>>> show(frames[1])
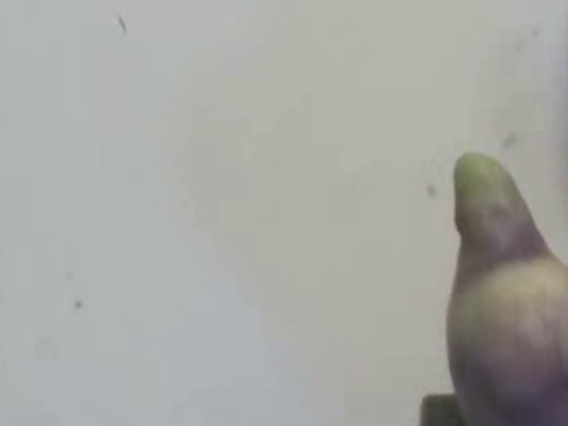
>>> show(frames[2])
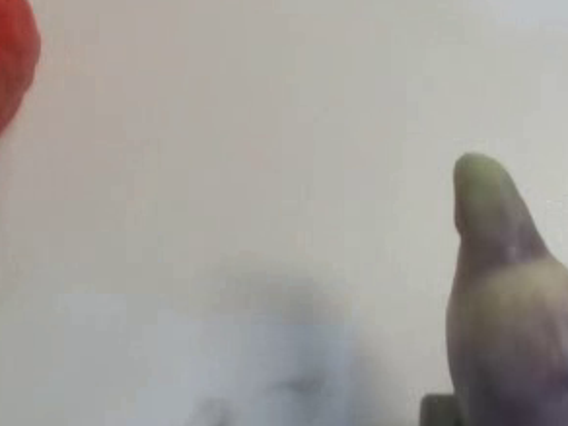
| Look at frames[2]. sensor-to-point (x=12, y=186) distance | 254 mm |
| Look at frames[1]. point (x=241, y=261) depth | 392 mm |
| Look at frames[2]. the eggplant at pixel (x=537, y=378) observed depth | 145 mm |
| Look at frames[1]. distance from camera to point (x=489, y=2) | 388 mm |
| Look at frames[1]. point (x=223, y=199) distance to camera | 401 mm |
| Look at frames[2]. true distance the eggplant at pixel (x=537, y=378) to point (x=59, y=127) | 143 mm |
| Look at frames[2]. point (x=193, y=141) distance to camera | 259 mm |
